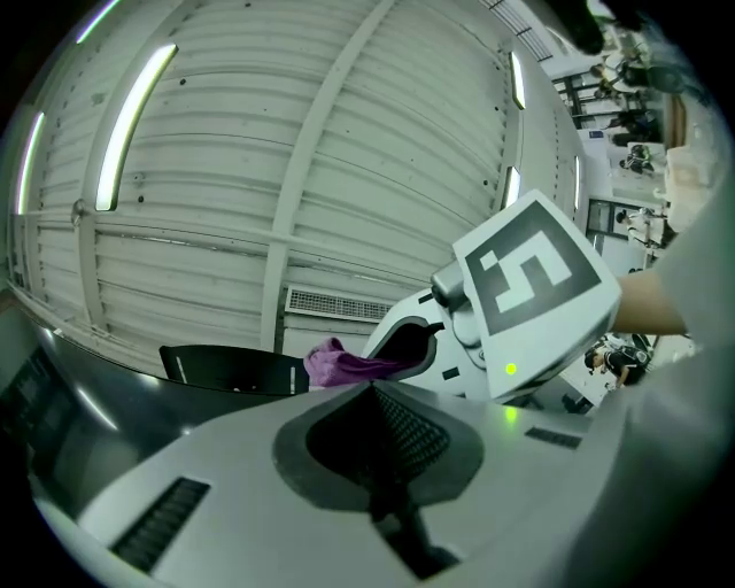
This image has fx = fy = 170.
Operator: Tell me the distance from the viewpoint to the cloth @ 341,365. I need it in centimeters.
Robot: Close to 12.7 cm.
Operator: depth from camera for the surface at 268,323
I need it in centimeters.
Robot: The depth is 105.4 cm.
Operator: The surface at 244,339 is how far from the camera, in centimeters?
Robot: Somewhere near 123.9 cm.
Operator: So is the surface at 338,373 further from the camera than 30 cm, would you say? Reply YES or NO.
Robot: NO
